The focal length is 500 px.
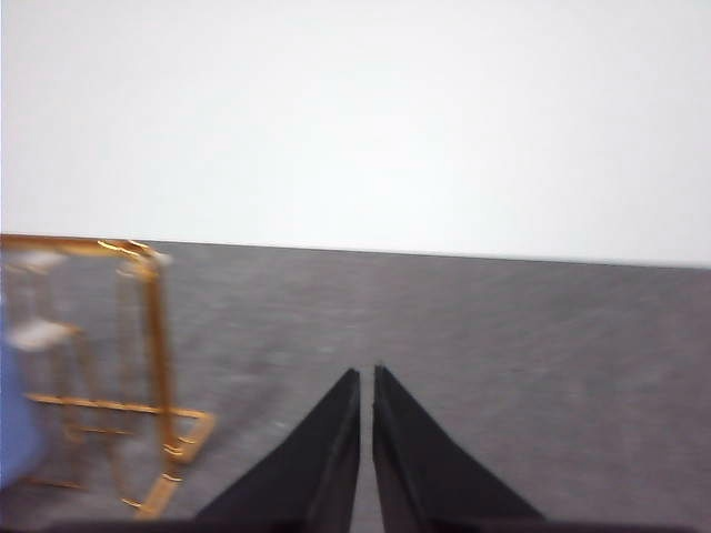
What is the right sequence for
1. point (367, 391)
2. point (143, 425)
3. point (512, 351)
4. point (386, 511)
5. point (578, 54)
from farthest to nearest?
point (578, 54), point (512, 351), point (367, 391), point (143, 425), point (386, 511)

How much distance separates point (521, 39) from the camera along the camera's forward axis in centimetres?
62.9

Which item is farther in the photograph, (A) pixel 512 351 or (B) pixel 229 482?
(A) pixel 512 351

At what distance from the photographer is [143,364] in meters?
0.48

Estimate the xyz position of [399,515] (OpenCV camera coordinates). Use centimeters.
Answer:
(0.6, 4.4, 8.8)

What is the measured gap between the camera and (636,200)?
2.234 ft

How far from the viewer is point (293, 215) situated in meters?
0.75

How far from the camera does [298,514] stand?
0.221 ft

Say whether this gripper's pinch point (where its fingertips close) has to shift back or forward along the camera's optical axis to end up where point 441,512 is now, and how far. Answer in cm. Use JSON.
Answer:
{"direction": "back", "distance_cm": 5.6}

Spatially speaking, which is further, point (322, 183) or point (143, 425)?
point (322, 183)

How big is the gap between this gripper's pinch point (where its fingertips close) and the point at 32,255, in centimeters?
27.7

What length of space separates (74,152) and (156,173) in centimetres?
12.8

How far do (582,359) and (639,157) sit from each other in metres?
0.32

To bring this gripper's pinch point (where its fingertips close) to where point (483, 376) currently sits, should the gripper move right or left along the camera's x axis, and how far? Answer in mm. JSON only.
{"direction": "right", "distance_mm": 109}

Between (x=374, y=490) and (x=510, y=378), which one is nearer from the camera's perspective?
(x=374, y=490)

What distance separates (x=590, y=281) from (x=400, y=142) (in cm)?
31.4

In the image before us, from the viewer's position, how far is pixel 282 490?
0.239 ft

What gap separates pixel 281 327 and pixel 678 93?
1.854 feet

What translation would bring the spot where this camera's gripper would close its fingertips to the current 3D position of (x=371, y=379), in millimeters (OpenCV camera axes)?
(6, 75, 336)

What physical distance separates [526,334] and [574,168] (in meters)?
0.27

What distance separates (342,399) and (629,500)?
32.3 centimetres

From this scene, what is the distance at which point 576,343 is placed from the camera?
0.52 meters

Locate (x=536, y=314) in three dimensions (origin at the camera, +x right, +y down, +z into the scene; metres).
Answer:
(0.197, 0.057, 0.575)

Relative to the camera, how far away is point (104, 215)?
794mm

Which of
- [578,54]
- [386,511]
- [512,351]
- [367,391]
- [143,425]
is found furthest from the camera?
[578,54]

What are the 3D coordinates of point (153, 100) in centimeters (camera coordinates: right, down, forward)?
(-29.9, -23.4, 71.4)

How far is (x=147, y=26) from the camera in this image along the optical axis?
0.68 metres
